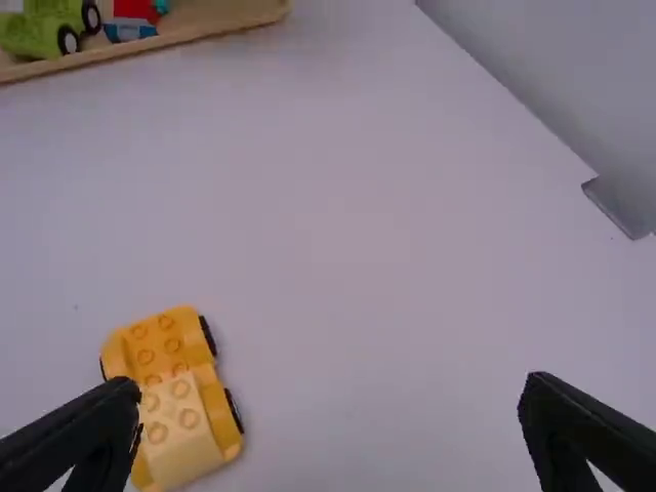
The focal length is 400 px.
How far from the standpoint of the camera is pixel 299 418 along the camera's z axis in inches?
9.51

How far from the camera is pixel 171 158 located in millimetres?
336

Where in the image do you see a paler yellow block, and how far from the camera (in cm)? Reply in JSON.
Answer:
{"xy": [182, 455], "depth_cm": 19.6}

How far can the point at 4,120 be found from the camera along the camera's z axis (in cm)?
34.1

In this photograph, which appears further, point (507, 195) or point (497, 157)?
point (497, 157)

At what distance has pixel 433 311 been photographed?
0.285 metres

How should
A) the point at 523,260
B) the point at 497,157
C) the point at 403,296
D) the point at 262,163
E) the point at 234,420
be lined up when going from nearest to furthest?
the point at 234,420, the point at 403,296, the point at 523,260, the point at 262,163, the point at 497,157

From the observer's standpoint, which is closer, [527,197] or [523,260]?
[523,260]

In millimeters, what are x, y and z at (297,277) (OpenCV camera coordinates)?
(-23, 19, 289)

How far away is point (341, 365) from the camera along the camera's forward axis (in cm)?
26.0

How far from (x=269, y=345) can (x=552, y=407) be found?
7.95 inches

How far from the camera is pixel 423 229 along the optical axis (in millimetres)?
321

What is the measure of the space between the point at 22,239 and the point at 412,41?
42.4cm

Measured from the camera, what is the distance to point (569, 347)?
0.280m

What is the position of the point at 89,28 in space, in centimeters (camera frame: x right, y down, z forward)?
(-23.5, -21.9, 39.0)

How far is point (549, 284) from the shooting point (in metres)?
0.305

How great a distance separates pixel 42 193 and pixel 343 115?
0.260m

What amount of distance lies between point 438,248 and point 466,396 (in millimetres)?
110
